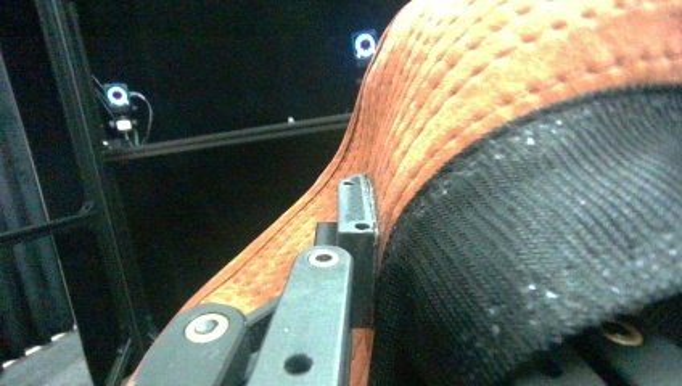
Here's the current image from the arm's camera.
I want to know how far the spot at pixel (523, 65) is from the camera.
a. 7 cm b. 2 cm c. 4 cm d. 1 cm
a

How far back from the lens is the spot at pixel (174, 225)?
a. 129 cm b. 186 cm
a

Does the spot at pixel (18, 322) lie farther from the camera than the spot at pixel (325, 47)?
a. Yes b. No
a

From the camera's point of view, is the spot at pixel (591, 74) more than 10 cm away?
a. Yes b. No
b

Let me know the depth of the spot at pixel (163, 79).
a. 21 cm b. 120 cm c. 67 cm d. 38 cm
b

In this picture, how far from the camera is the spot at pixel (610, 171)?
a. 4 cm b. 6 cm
b

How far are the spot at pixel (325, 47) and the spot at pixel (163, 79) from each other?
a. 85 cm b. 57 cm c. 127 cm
b

